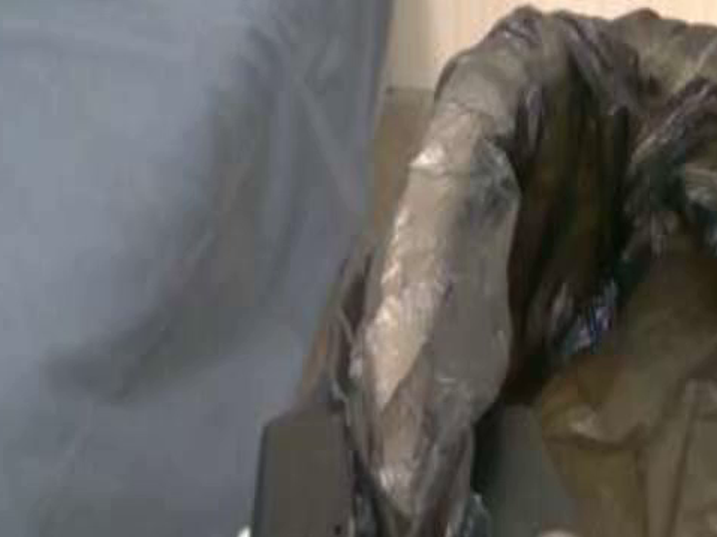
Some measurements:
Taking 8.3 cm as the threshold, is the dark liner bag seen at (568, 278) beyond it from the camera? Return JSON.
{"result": true}
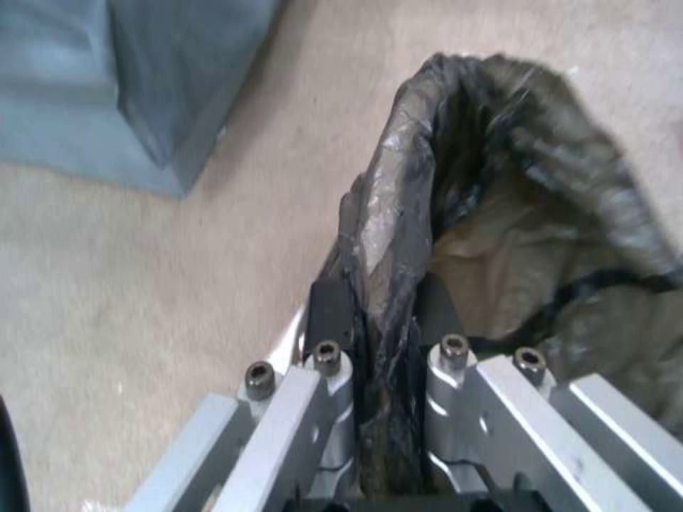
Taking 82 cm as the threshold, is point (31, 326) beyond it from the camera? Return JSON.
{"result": false}
